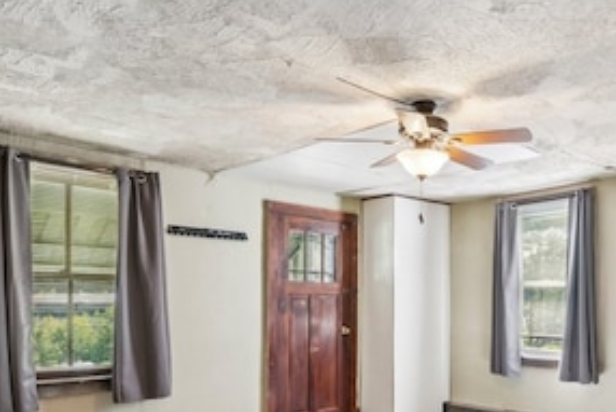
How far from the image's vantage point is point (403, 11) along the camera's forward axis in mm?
2276

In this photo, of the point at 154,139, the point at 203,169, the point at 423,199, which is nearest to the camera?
the point at 154,139

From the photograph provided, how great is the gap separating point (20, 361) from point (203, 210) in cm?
181

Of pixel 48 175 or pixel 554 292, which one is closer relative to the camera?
pixel 48 175

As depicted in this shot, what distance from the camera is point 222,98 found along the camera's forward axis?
334 cm

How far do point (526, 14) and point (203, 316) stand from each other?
11.9 ft

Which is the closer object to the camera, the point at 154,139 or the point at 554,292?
the point at 154,139

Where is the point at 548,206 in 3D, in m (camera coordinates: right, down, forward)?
(2.34, 0.00, 5.33)

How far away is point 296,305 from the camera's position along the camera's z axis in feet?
18.1

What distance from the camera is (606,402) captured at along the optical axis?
178 inches

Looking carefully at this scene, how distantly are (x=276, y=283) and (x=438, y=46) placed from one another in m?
3.28

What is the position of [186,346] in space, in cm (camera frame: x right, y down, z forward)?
(-98, 118, 481)

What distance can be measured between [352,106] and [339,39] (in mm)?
785

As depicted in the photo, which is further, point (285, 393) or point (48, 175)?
point (285, 393)

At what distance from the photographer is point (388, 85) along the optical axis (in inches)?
117

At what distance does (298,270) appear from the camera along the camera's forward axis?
18.4 ft

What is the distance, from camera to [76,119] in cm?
390

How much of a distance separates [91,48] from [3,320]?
6.47ft

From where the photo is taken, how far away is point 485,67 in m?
2.71

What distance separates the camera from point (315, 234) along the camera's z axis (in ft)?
19.0

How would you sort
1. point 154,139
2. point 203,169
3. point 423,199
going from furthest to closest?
point 423,199
point 203,169
point 154,139

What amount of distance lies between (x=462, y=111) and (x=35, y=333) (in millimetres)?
3179

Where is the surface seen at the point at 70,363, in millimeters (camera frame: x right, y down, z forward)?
(-1662, 1153, 4267)
